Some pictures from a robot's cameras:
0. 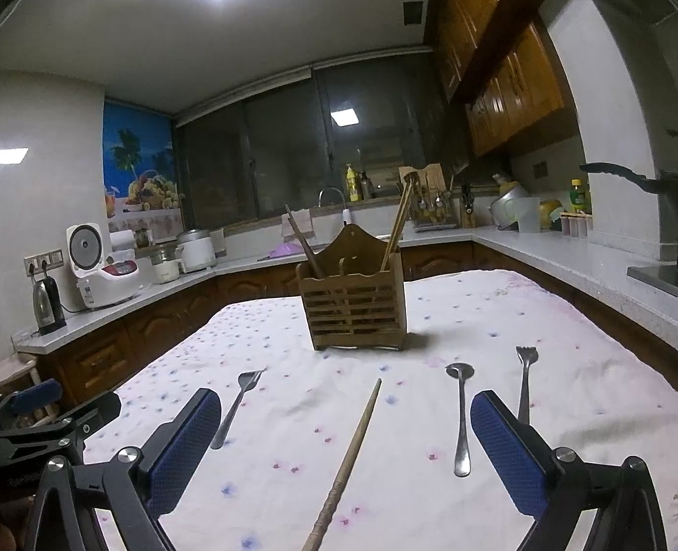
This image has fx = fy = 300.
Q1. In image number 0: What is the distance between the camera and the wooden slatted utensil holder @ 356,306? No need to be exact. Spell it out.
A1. Four hundred twenty-seven millimetres.

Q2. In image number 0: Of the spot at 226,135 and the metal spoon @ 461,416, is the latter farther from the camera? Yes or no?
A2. No.

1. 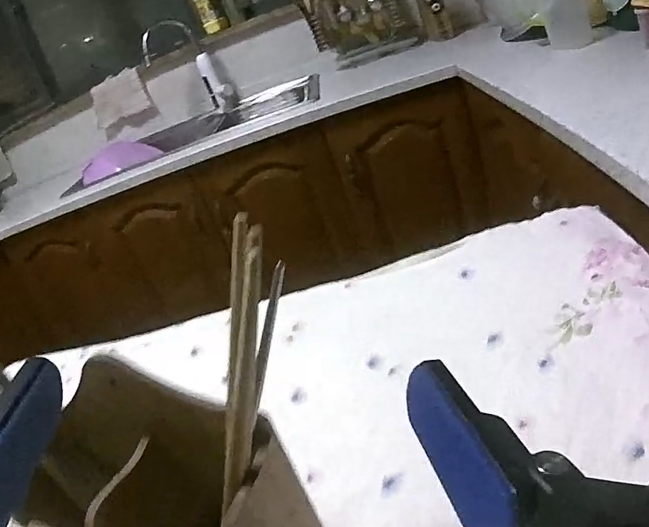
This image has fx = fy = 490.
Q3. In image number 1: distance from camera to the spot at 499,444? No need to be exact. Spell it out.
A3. Eighty-eight millimetres.

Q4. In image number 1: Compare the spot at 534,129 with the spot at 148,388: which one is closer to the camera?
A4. The spot at 148,388.

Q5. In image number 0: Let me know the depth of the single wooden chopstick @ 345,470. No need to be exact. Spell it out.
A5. Two hundred eight millimetres.

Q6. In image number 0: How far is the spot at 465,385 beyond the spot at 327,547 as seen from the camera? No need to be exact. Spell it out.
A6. One hundred sixty-one millimetres.

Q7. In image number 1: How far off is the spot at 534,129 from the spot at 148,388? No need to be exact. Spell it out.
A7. Seven hundred five millimetres.

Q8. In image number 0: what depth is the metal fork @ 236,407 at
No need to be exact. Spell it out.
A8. Three hundred twenty-two millimetres.

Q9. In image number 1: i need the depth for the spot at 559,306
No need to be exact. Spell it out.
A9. Three hundred eighty-nine millimetres.

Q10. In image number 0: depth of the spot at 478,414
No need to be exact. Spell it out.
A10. Ninety-six millimetres.

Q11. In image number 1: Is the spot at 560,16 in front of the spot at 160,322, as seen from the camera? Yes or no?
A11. Yes.

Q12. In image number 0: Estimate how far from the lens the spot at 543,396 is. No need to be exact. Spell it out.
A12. Two hundred thirty-four millimetres.

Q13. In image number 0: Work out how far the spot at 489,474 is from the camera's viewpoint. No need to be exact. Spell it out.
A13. One hundred sixty-eight millimetres.

